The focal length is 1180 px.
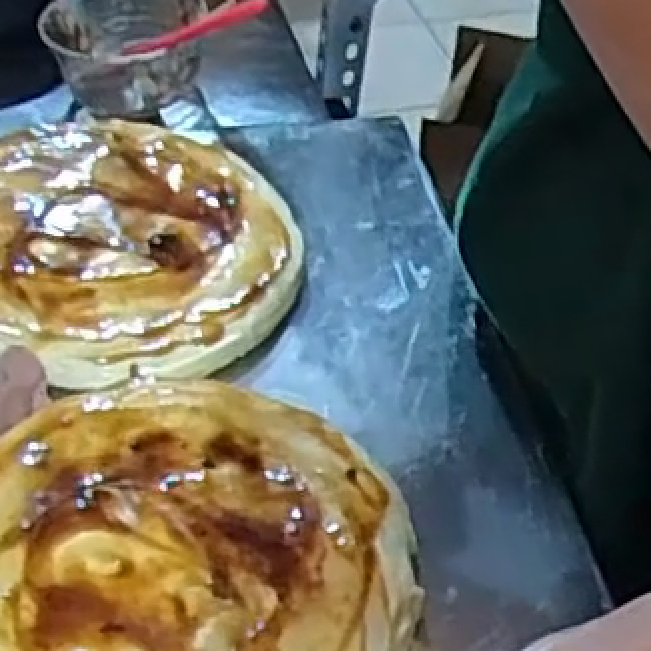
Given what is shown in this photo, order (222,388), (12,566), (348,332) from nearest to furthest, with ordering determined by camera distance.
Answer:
(12,566), (222,388), (348,332)

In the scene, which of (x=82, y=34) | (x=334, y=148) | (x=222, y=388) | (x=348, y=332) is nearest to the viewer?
(x=222, y=388)

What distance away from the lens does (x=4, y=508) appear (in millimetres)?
496

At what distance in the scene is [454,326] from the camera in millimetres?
624

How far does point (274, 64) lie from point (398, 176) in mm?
219

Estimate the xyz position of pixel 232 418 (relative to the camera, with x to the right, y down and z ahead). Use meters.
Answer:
(-0.043, 0.043, 0.545)

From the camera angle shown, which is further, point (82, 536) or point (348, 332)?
point (348, 332)

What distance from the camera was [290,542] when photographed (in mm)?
502

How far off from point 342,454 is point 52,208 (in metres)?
0.22

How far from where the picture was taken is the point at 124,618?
470mm

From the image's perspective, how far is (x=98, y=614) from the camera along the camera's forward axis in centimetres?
46.9

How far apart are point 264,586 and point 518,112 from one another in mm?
236

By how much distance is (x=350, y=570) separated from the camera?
0.49 meters

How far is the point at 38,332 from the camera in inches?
22.91

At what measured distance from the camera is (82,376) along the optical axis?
1.863 ft

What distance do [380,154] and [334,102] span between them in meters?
0.21

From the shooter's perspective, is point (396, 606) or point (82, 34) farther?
point (82, 34)

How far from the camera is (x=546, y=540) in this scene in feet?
1.75

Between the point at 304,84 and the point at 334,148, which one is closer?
the point at 334,148

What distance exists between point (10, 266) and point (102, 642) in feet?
0.74

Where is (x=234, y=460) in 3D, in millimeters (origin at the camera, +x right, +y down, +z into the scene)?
(-41, 61, 534)

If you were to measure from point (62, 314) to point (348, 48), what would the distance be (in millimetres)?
436

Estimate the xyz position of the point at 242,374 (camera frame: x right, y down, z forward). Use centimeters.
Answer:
(-4.1, 2.4, 58.4)
